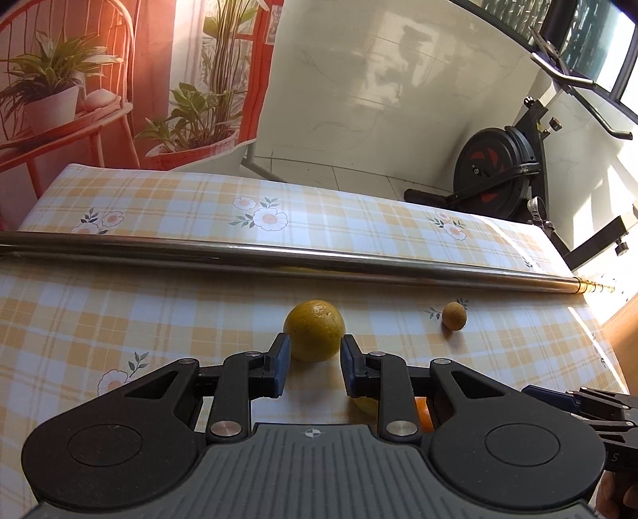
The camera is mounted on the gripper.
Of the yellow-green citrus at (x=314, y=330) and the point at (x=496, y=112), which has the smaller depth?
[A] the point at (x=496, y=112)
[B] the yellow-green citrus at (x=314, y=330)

[B]

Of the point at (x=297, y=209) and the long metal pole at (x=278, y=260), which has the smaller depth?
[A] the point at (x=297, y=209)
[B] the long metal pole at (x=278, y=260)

[B]

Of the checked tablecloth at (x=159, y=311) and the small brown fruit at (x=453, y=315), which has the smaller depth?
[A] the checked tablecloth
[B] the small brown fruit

[A]

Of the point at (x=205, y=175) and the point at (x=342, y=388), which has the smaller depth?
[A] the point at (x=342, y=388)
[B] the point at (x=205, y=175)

[A]

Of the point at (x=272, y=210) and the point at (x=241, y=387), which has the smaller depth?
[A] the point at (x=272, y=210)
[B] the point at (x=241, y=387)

[B]

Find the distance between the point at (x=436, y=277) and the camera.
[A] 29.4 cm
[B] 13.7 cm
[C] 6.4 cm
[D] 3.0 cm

[A]

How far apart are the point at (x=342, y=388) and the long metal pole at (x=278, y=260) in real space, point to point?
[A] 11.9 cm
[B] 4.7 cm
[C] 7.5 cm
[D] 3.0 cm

[A]

